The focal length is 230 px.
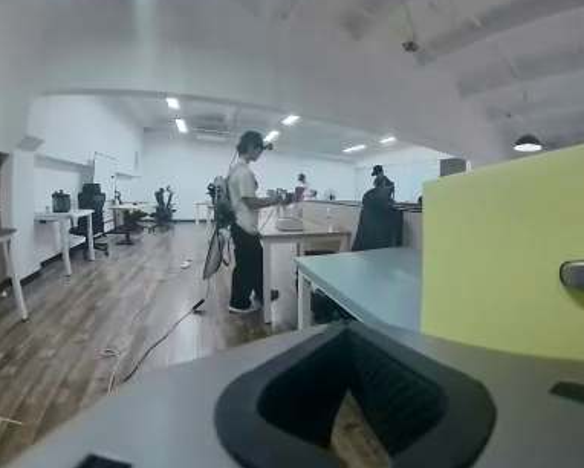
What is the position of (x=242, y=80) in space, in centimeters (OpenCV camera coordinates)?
(-69.3, -186.5, 252.9)

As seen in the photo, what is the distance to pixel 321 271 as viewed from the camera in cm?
96.1

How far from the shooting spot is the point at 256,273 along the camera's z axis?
200.2 cm

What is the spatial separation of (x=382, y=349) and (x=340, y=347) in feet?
0.08

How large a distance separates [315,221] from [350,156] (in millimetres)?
3470

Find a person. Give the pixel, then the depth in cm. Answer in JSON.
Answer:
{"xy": [249, 214], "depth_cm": 183.2}

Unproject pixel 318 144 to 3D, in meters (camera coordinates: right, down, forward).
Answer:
(0.585, -2.117, 5.185)

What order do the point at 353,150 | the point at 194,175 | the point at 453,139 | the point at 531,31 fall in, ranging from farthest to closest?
the point at 194,175 > the point at 353,150 > the point at 453,139 > the point at 531,31

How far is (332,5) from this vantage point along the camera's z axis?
2.03 metres

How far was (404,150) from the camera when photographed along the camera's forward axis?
5.04 meters

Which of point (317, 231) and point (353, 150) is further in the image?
point (353, 150)

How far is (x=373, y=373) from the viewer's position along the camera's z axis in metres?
0.09

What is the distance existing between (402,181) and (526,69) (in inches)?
143.45

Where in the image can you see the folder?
[519, 254]

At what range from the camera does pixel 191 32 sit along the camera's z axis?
2.18 meters

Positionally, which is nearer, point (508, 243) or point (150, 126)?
point (508, 243)

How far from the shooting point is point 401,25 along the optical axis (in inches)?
79.70

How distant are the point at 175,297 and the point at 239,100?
2348mm

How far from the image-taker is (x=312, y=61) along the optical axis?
266.4 cm
